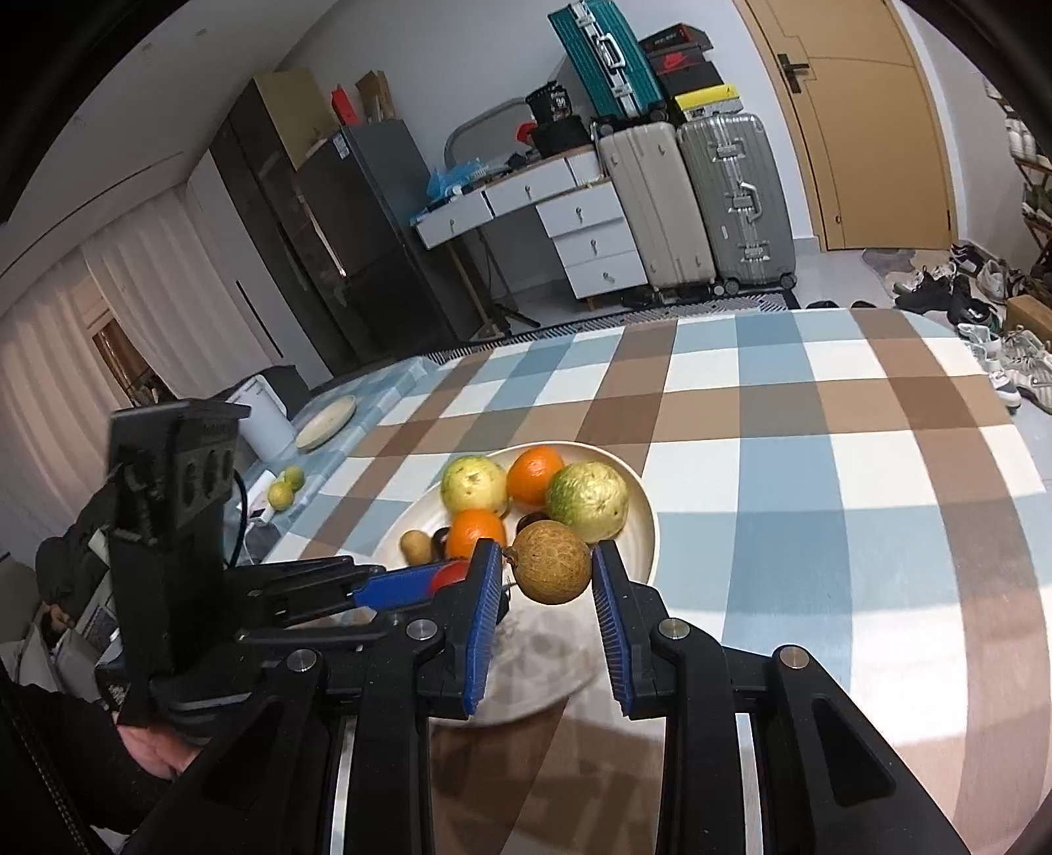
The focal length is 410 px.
In this photo, the way the brown round fruit at pixel [549, 563] must go, left or right, to reach the flat dish at pixel [326, 415] is left.
Relative to the flat dish at pixel [326, 415], the brown round fruit at pixel [549, 563] in camera depth is closer.
Toward the flat dish at pixel [326, 415], the brown round fruit at pixel [549, 563] must move in the image in this vertical direction: up.
